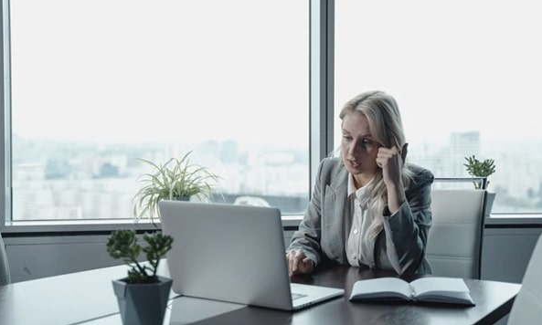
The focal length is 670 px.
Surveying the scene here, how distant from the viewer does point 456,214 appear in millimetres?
2384

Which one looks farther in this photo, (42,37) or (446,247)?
(42,37)

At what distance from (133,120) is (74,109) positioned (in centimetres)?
30

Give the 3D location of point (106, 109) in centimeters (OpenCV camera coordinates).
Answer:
(-85, -28, 347)

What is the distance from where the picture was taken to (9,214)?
336cm

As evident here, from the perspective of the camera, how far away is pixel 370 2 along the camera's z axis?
363 cm

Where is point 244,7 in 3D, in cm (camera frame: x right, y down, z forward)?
(-14, -83, 358)

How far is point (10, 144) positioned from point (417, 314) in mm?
2505

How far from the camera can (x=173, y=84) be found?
139 inches

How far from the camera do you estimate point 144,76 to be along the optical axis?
351cm

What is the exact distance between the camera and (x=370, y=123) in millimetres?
2311

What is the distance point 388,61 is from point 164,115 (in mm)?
1250

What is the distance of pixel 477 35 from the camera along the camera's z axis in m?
3.68

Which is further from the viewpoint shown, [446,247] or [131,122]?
[131,122]

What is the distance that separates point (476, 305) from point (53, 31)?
2.59m

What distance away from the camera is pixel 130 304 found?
1.22 meters

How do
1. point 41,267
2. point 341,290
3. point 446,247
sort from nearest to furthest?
point 341,290 → point 446,247 → point 41,267

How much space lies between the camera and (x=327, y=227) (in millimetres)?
2379

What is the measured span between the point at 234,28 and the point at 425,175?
5.33 ft

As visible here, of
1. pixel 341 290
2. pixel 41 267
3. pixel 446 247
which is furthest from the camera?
pixel 41 267

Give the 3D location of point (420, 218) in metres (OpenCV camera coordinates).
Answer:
(0.50, 0.19, 2.26)

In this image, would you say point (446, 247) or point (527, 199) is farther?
point (527, 199)

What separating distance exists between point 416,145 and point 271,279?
234cm
